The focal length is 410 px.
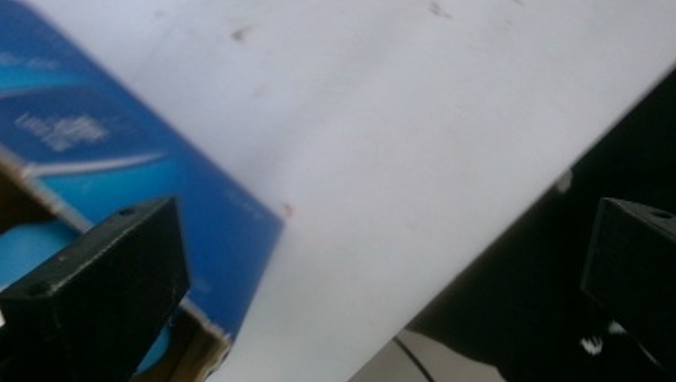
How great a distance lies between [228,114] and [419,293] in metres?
0.212

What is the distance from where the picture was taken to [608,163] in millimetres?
429

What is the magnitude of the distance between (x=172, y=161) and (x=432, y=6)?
20.9cm

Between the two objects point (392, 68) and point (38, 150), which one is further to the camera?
point (392, 68)

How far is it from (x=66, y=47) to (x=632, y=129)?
51.3 cm

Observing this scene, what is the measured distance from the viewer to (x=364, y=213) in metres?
0.324

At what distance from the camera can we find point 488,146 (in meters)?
0.312

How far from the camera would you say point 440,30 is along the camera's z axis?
292 millimetres

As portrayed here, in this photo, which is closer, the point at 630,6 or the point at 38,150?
the point at 38,150

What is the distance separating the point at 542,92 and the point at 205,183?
0.836 feet

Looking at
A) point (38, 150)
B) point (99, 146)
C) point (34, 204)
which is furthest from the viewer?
point (34, 204)

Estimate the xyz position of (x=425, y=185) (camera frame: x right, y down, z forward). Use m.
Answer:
(0.069, -0.004, 0.319)

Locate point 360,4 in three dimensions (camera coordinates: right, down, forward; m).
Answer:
(0.016, -0.133, 0.288)

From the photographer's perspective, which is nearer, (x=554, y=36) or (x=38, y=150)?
(x=38, y=150)

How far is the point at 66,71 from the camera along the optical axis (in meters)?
0.249

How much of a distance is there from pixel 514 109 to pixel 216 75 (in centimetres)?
22.5

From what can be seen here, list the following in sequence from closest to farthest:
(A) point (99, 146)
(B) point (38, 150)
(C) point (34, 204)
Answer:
(B) point (38, 150), (A) point (99, 146), (C) point (34, 204)

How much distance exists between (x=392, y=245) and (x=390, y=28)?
16.6 cm

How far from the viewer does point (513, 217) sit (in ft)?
1.063

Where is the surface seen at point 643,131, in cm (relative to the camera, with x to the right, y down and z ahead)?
(31.8, -6.2, 41.2)

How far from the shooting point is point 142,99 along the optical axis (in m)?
0.304

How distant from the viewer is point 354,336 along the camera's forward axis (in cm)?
34.8

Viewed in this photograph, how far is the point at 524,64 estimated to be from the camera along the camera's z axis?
298 mm
